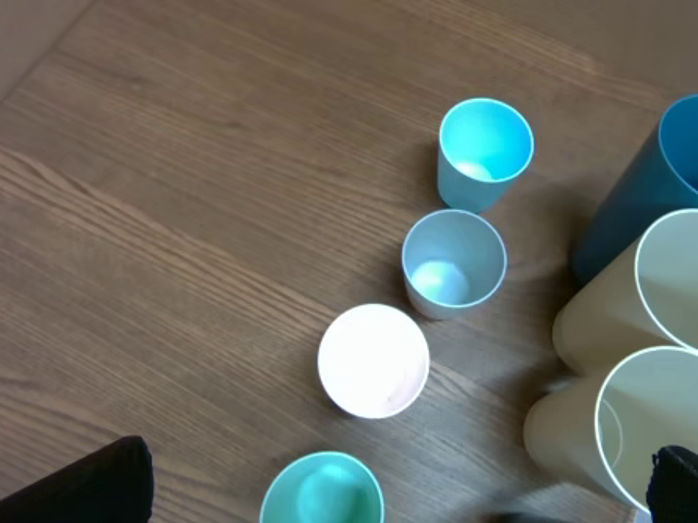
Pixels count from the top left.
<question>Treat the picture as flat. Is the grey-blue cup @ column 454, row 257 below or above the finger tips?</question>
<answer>Above.</answer>
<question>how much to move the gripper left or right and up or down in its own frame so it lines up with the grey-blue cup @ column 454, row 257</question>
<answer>Right: 4.1 centimeters, then down: 10.1 centimeters.</answer>
